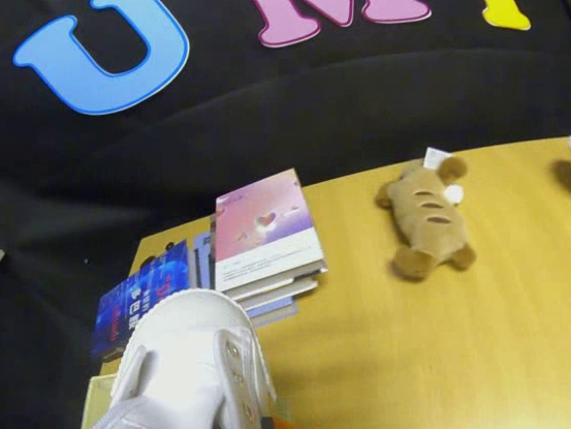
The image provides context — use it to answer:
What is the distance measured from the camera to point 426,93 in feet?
2.056

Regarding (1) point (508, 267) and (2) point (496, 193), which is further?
(2) point (496, 193)

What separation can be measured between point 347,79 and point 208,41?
267 millimetres

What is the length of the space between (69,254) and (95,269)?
3.82 inches

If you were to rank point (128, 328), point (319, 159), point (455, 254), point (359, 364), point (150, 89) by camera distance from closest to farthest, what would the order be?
point (359, 364) → point (455, 254) → point (128, 328) → point (150, 89) → point (319, 159)

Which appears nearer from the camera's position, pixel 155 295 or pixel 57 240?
pixel 155 295

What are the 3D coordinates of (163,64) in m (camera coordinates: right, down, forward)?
(-0.211, -0.336, 0.550)

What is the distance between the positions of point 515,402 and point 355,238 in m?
0.386

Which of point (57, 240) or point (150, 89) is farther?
point (57, 240)

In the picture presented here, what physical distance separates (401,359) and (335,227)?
0.971 feet

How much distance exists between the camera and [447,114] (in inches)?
25.82

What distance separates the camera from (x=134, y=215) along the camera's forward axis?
0.803 m

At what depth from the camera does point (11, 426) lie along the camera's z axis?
0.474 m

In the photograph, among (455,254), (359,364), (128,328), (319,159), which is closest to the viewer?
(359,364)

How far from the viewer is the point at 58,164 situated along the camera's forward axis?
2.158ft

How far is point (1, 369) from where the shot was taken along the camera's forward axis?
553 mm

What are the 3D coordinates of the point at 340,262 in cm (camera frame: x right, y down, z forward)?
(8.9, 8.5, 53.9)

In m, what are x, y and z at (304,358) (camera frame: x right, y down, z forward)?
(0.029, 0.223, 0.425)

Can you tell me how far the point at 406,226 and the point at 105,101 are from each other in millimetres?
606

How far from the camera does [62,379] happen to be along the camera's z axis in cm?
69.4

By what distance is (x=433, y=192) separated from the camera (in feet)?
1.643

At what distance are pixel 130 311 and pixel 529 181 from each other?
79.1 cm

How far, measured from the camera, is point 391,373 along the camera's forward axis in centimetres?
36.3
